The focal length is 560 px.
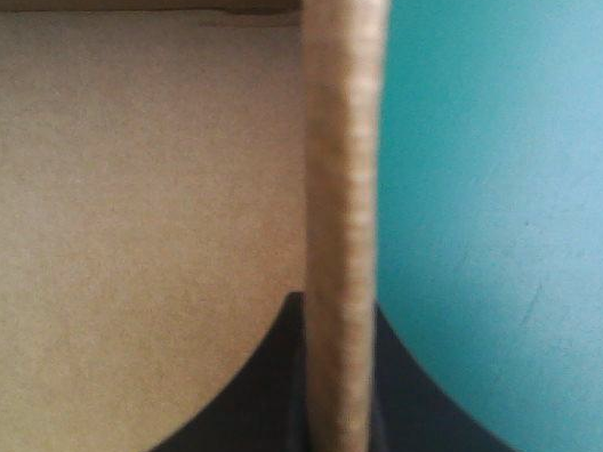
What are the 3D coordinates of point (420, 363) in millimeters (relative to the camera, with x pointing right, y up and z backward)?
(73, -83, -348)

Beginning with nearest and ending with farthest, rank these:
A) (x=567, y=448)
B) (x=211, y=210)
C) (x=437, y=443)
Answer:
(x=437, y=443), (x=211, y=210), (x=567, y=448)

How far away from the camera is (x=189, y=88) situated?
192 millimetres

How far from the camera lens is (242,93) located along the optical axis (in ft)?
0.617

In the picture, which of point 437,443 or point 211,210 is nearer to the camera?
point 437,443

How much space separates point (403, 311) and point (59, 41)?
0.249 m

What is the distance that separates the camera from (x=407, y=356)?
0.091 meters

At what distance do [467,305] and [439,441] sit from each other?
0.289 metres

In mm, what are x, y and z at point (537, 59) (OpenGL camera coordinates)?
(158, 111, -367)

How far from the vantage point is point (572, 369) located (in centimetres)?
31.7

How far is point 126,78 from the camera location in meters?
0.196

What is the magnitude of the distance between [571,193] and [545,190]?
1.5cm

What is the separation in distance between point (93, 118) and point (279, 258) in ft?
0.272

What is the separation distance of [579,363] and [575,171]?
11.3cm

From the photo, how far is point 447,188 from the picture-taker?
36.9cm

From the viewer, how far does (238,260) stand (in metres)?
0.196

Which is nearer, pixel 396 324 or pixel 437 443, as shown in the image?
pixel 437 443

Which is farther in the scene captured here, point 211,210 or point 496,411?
point 496,411

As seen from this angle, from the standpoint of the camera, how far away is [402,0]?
41.8cm

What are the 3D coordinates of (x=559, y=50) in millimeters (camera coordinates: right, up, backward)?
(171, 116, -364)

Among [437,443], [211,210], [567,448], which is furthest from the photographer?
[567,448]

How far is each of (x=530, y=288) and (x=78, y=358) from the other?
0.248m

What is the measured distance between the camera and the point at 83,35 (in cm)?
19.7
